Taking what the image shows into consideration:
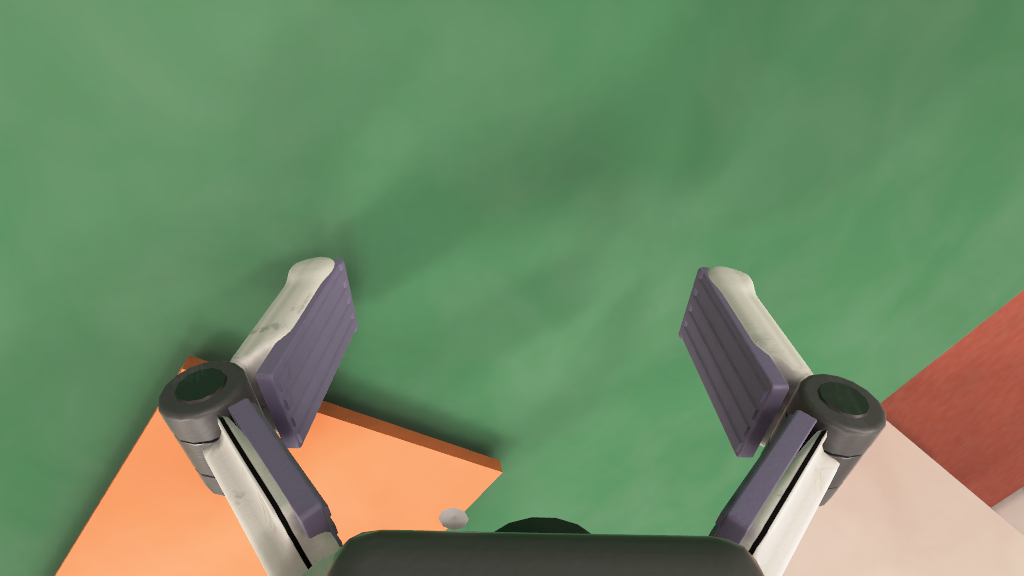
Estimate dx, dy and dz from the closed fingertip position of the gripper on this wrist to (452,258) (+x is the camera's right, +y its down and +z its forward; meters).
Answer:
(-0.021, -0.012, 0.013)

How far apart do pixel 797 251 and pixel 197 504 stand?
23.8 cm

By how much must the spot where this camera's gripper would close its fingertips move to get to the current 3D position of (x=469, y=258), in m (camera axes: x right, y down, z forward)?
(-0.016, -0.012, 0.014)

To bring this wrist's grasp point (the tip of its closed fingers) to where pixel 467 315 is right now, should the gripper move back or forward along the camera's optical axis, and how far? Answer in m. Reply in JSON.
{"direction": "forward", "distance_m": 0.025}

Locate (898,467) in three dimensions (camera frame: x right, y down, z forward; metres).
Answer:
(1.275, 0.592, 1.555)

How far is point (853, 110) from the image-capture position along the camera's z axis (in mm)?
156

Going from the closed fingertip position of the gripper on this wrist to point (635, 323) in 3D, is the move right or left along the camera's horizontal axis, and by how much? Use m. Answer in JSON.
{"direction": "right", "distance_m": 0.046}

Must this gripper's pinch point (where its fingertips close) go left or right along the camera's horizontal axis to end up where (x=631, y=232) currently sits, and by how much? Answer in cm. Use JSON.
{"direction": "right", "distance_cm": 3.8}

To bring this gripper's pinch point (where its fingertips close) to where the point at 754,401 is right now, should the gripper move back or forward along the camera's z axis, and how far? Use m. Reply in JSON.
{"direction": "back", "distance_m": 0.036}

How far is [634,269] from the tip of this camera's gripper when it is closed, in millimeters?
53

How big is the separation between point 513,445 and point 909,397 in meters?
2.372

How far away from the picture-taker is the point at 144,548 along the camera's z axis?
16.7cm

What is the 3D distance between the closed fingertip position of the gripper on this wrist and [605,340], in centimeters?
6.1

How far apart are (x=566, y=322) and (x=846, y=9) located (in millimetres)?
127

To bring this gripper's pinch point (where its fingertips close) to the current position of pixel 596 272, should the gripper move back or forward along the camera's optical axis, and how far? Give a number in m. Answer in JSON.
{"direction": "forward", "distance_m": 0.029}

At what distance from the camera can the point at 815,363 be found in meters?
0.225

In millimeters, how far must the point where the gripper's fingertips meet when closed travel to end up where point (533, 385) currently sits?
63

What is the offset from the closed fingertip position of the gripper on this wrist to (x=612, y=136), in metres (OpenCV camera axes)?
(0.028, -0.047, 0.004)

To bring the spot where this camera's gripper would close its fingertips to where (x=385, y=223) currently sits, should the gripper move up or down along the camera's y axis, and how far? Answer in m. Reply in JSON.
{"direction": "up", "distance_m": 0.021}

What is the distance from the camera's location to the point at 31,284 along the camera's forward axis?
0.123 m
